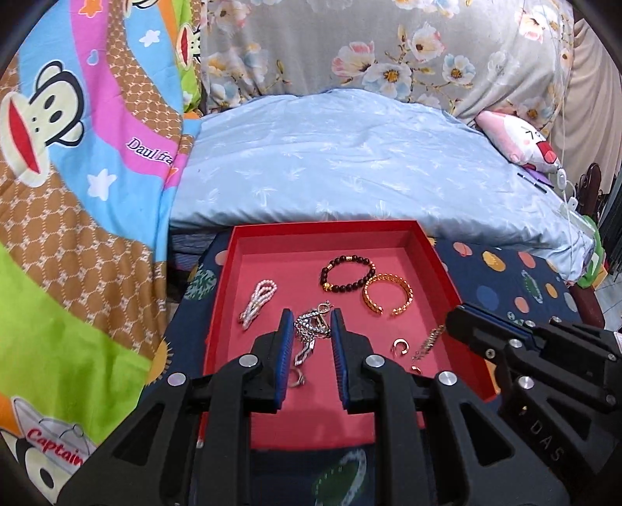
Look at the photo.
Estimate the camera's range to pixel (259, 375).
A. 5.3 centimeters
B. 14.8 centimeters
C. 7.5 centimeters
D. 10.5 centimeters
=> C.
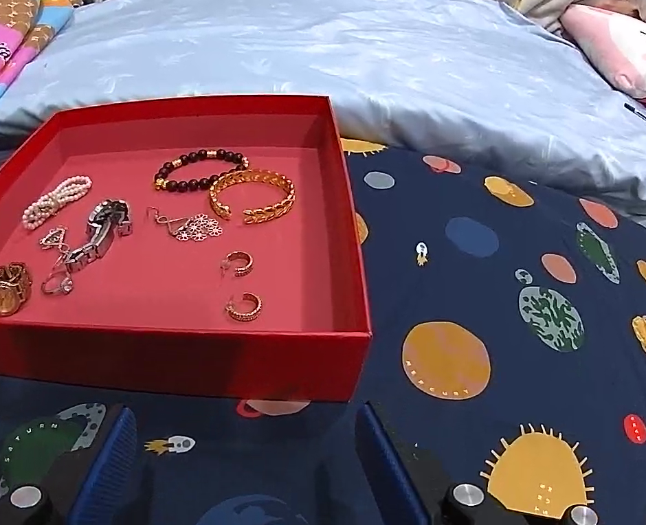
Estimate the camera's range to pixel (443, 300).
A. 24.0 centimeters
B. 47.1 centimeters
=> A.
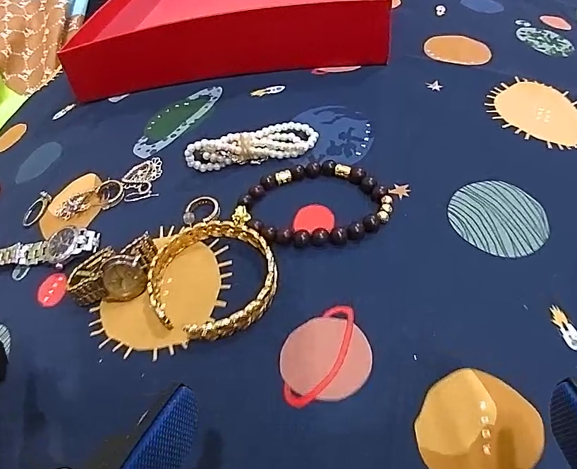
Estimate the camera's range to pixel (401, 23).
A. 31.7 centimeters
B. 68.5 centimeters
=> A.
